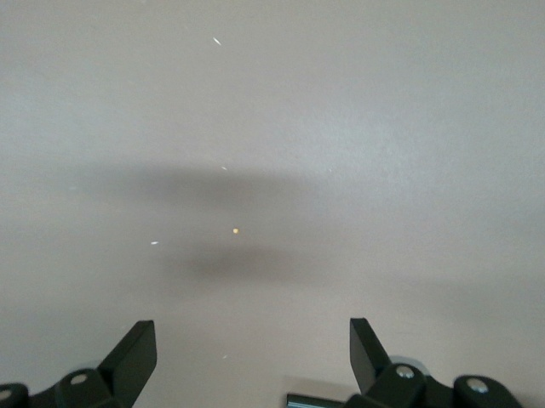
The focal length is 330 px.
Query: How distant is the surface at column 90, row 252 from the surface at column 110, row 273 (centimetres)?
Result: 2.9 centimetres
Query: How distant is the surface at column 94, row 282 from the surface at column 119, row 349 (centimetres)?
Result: 25.4 centimetres
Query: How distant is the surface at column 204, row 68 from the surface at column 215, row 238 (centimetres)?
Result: 16.3 centimetres
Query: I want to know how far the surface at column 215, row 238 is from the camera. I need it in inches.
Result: 12.8 inches
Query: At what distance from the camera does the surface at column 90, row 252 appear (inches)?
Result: 13.2 inches
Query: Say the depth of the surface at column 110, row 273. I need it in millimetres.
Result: 337 millimetres
